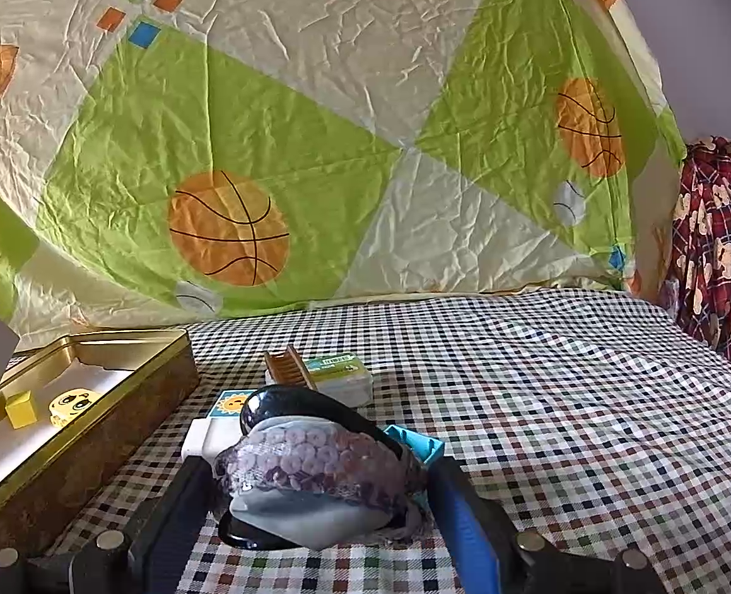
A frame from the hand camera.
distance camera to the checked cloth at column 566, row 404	0.260 meters
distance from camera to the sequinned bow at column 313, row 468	0.082 meters
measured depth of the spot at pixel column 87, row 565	0.047 meters
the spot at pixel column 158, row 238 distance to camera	0.452 meters
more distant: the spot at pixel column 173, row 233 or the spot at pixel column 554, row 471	the spot at pixel column 173, row 233
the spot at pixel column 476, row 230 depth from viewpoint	0.508 meters
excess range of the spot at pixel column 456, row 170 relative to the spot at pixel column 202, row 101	0.068 meters
